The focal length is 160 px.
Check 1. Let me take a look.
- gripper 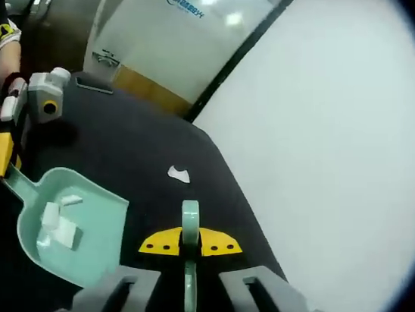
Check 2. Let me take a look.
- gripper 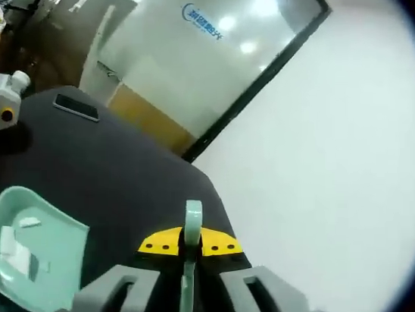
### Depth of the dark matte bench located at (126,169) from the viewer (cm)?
32.4 cm.

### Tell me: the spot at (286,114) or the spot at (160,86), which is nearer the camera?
The spot at (286,114).

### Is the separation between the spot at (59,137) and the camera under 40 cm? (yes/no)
Yes.

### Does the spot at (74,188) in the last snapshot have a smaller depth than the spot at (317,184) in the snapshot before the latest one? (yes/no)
Yes.

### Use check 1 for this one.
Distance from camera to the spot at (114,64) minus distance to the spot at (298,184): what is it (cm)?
26.7 cm.

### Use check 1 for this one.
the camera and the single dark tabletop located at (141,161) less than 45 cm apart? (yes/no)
Yes.

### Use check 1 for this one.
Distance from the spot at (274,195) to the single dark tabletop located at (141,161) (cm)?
40.3 cm.

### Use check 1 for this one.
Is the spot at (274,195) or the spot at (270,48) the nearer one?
The spot at (274,195).

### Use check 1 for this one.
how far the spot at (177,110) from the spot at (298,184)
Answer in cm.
84.3 cm.

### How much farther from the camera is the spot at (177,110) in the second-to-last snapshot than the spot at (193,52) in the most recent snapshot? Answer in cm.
35.7 cm.

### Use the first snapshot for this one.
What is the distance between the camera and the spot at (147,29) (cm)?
61.2 cm.

